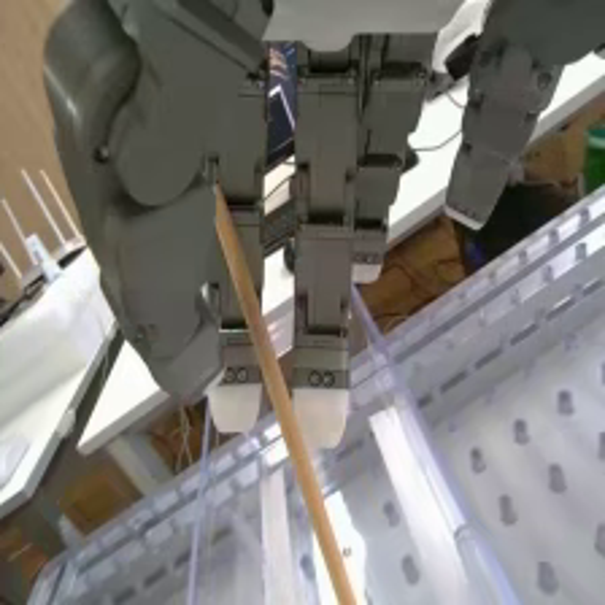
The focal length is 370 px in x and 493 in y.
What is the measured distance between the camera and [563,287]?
24.6cm

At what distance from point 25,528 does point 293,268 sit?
1.792 ft

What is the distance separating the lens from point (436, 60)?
90.2cm

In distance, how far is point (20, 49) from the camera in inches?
85.07

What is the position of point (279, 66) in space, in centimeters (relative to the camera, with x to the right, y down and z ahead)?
(-6.0, -39.3, 81.8)

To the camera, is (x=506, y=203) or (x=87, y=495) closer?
(x=506, y=203)

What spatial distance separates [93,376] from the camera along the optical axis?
0.832m

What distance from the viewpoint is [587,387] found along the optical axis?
0.213 meters

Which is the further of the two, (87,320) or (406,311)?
(406,311)

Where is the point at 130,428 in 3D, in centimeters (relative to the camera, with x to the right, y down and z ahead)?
(-28.3, 15.5, 59.4)

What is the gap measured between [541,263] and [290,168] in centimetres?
86.6

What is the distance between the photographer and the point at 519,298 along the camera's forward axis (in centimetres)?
25.0

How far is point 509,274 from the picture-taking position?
257 mm

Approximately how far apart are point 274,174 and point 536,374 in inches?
37.55

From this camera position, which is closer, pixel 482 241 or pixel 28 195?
pixel 482 241

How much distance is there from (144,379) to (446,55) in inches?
34.65

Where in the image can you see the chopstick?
[290,411]

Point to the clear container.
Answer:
[428,465]

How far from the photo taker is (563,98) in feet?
1.814
